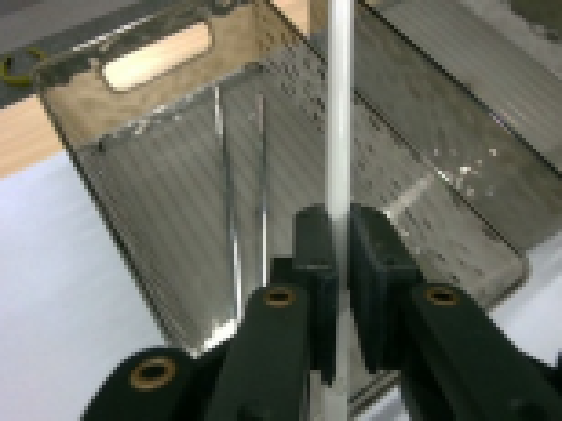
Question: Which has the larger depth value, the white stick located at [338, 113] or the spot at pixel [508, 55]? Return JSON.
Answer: {"value": "spot at pixel [508, 55]"}

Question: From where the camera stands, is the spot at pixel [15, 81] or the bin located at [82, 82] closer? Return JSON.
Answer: {"value": "bin located at [82, 82]"}

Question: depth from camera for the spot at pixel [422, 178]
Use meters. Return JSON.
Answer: {"value_m": 0.207}

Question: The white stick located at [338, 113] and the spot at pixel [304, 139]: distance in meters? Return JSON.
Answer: {"value_m": 0.215}

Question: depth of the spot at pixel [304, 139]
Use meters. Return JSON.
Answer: {"value_m": 0.297}

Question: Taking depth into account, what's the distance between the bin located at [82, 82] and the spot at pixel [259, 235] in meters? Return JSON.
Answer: {"value_m": 0.159}

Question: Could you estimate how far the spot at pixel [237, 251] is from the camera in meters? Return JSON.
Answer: {"value_m": 0.260}

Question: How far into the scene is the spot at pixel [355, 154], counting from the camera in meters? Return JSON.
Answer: {"value_m": 0.263}

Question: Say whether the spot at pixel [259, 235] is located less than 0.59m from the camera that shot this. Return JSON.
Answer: {"value": true}

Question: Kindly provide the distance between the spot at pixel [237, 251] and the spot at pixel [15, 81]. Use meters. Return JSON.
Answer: {"value_m": 1.357}

